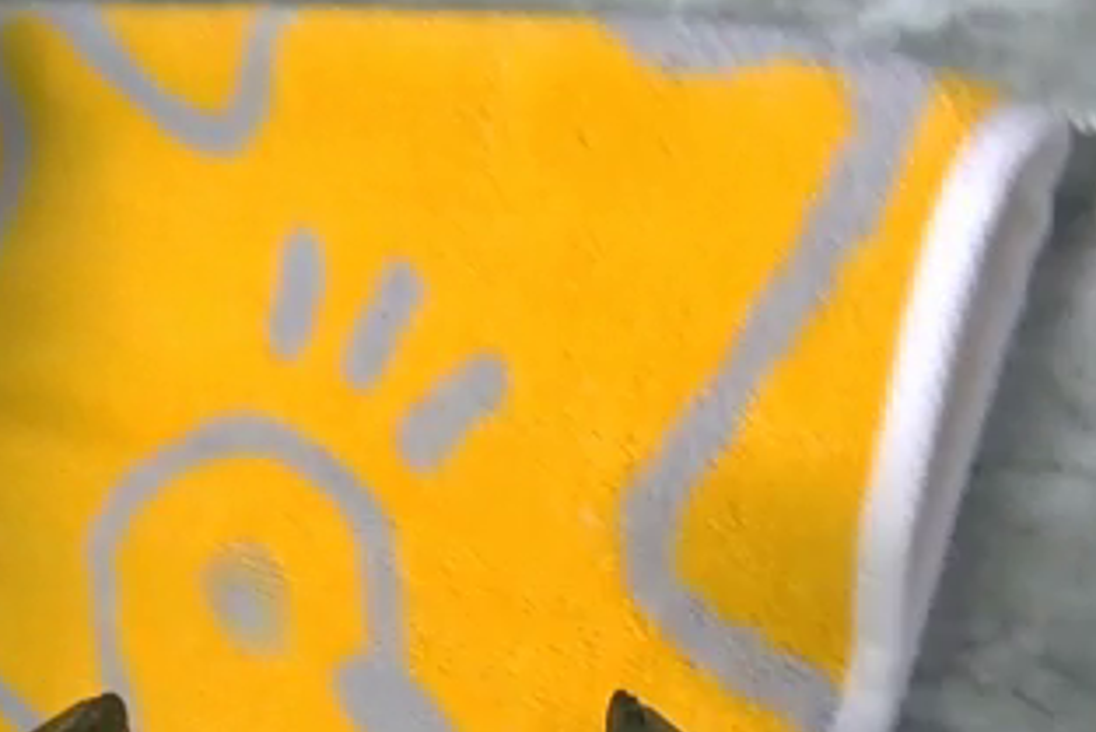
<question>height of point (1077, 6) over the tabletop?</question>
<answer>Its height is 0 millimeters.</answer>
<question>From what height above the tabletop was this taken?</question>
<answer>The camera is at 166 millimeters.</answer>
